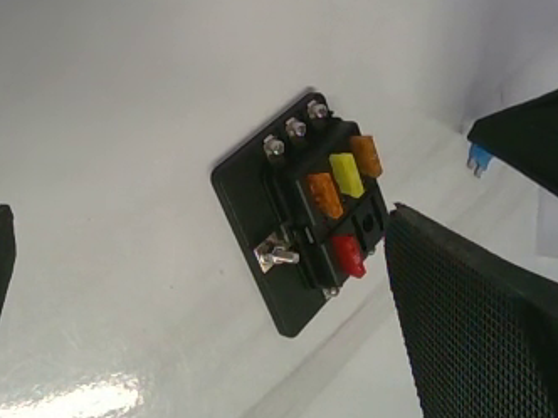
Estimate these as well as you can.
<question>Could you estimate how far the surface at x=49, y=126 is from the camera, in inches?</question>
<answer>8.0 in.</answer>
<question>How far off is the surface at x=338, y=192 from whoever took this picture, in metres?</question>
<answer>0.276 m.</answer>
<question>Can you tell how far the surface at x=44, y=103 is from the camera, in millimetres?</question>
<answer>202 mm.</answer>
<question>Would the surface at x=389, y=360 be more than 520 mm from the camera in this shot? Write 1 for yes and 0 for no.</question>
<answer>0</answer>
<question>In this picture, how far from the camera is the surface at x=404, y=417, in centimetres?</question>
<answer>36.8 cm.</answer>
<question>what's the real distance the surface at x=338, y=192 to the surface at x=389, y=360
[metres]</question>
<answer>0.118 m.</answer>
